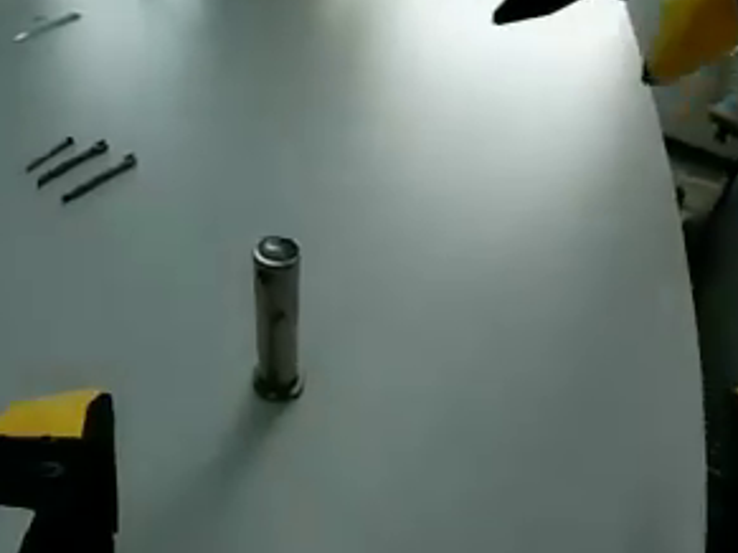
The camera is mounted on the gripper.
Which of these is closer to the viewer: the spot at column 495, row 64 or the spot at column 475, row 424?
The spot at column 475, row 424 is closest.
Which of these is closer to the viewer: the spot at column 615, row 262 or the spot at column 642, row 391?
The spot at column 642, row 391 is closest.
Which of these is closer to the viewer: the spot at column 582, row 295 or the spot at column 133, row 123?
The spot at column 582, row 295 is closest.
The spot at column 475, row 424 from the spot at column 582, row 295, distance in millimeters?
95 mm or so.
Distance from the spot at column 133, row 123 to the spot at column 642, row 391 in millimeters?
They're about 321 mm apart.
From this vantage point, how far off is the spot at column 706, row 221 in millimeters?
289 mm or so.
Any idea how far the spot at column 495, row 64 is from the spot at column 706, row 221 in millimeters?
Around 264 mm, point to point.
